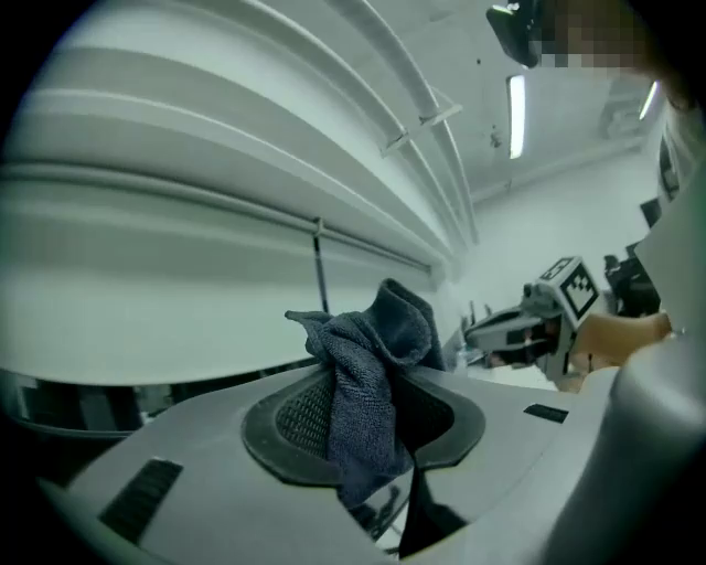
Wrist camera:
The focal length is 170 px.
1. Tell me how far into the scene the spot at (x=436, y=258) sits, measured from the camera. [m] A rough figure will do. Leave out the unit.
1.85
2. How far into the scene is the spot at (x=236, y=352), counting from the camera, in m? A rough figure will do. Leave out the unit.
0.41
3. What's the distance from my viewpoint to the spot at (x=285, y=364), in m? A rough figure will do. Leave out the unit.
0.51
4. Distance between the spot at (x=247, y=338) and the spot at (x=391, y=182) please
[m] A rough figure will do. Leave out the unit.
1.12
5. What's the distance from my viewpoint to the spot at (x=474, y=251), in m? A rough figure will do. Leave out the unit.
2.45
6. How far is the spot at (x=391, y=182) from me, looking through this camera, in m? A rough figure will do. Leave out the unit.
0.98
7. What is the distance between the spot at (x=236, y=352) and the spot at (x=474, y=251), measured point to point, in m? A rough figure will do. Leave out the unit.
3.19
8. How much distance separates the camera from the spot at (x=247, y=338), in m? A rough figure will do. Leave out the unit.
0.45
